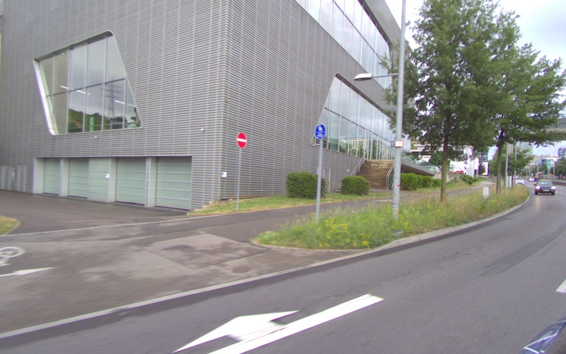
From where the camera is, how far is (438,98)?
1247 cm

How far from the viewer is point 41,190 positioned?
1104 inches

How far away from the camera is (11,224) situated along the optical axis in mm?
8245

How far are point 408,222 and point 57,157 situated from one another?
28.1 m

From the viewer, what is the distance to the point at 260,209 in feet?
43.0

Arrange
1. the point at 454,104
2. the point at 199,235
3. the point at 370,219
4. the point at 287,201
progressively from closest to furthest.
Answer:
the point at 199,235, the point at 370,219, the point at 454,104, the point at 287,201

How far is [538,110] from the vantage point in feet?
82.1

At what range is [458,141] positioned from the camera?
15.4 meters

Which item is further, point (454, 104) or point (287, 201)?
point (287, 201)

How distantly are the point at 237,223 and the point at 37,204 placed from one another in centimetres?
1342

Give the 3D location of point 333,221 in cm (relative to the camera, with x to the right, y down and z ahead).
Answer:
(132, 114, 894)

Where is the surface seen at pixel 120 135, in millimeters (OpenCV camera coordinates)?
(-10505, -2583, 21235)

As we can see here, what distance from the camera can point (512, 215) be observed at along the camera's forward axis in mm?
16248

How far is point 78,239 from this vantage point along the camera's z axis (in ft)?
22.8

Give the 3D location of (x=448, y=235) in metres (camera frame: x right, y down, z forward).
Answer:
(4.82, 1.65, 10.10)

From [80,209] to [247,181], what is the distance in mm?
8418

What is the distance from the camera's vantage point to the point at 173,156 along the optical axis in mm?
19704

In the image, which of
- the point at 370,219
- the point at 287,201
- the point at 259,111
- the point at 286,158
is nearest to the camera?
the point at 370,219

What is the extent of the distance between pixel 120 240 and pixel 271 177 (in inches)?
557

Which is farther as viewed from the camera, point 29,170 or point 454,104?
point 29,170

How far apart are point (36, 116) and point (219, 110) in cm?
2093

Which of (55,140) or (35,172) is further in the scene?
(35,172)

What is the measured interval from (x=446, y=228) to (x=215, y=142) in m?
11.1
